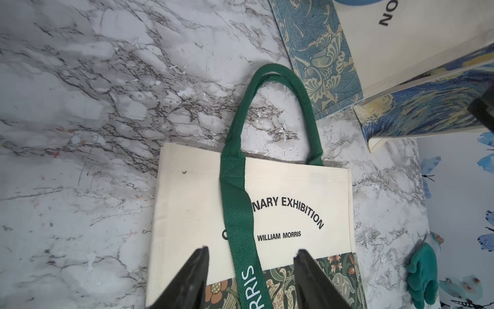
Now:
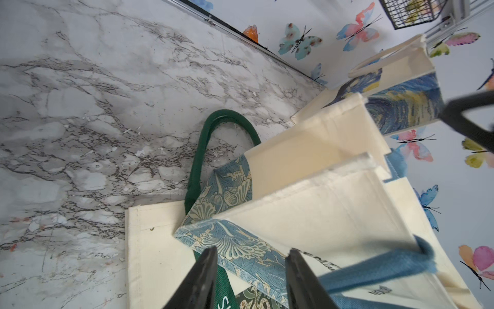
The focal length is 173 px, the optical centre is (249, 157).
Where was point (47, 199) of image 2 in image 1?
[91, 116]
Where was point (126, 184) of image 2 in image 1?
[164, 122]
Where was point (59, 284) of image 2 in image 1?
[92, 201]
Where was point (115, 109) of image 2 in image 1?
[164, 42]
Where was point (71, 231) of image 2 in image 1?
[107, 154]
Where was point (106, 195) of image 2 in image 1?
[144, 127]
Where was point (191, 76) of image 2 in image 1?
[245, 24]
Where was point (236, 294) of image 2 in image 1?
[263, 269]
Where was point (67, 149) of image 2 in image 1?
[114, 72]
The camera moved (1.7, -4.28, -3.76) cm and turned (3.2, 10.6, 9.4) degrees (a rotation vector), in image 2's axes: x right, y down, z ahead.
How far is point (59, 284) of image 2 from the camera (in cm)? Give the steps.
In image 1: (92, 201)
Lens distortion: small, but non-square pixels can throw off triangulation
Estimated depth ≈ 17.5 cm
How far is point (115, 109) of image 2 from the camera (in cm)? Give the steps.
In image 1: (164, 42)
Lens distortion: small, but non-square pixels can throw off triangulation
Estimated depth ≈ 24.8 cm
